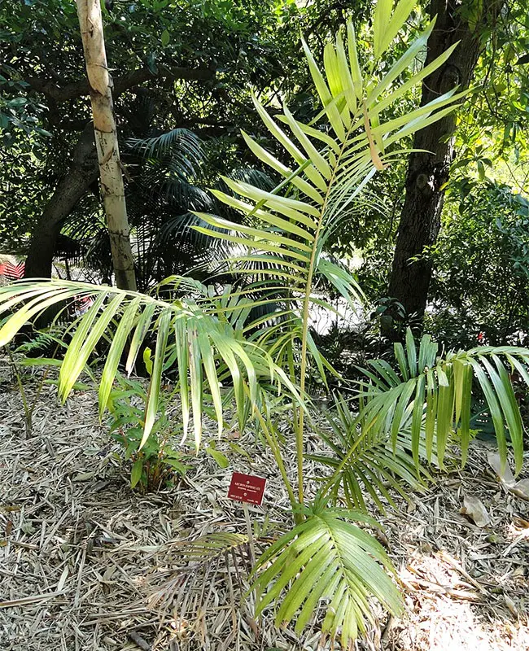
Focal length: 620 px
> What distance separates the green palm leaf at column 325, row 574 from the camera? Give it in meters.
Somewhere near 1.710 meters.
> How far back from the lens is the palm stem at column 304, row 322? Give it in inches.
It's 84.4 inches away.
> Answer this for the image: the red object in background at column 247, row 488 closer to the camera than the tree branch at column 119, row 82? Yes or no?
Yes.
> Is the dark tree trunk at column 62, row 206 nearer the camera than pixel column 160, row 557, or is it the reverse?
Pixel column 160, row 557 is in front.
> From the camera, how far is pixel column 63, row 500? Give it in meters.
Looks like 2.740 meters.
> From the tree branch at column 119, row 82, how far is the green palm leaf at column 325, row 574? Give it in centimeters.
approx 380.4 centimeters
